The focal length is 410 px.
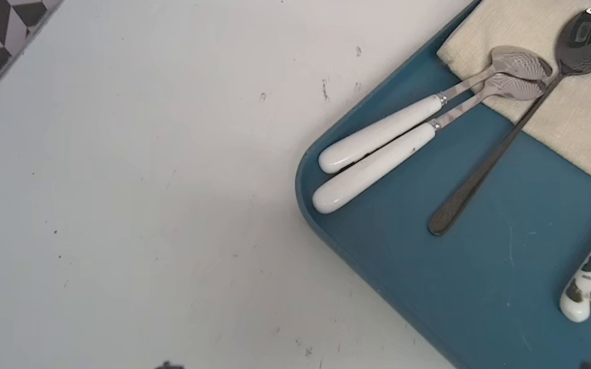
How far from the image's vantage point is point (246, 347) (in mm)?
222

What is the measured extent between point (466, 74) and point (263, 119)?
5.81 inches

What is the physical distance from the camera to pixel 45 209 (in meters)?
0.263

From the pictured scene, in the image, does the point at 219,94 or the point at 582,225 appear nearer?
the point at 582,225

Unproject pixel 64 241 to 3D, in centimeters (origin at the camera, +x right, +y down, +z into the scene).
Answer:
(-12.6, 2.8, 25.4)

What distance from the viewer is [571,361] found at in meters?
0.208

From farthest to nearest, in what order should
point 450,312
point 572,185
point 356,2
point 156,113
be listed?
point 356,2, point 156,113, point 572,185, point 450,312

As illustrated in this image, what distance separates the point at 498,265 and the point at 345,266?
88 millimetres

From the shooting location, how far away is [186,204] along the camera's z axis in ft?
0.850

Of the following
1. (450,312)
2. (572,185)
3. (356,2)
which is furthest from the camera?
(356,2)

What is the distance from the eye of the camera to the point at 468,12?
329 millimetres

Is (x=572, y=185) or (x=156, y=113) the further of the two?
(x=156, y=113)

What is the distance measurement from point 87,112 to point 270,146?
0.411ft

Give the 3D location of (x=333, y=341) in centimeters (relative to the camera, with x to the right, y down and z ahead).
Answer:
(2.1, 7.4, 22.0)

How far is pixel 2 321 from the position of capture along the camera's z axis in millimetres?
238

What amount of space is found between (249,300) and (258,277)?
12mm

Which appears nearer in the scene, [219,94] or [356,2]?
[219,94]

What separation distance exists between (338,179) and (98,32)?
0.715ft

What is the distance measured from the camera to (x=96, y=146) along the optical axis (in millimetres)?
280

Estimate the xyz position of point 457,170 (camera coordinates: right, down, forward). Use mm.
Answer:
(106, -8, 255)

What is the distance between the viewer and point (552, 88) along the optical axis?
0.266 metres

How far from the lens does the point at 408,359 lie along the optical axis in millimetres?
214

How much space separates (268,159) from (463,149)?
0.128 meters
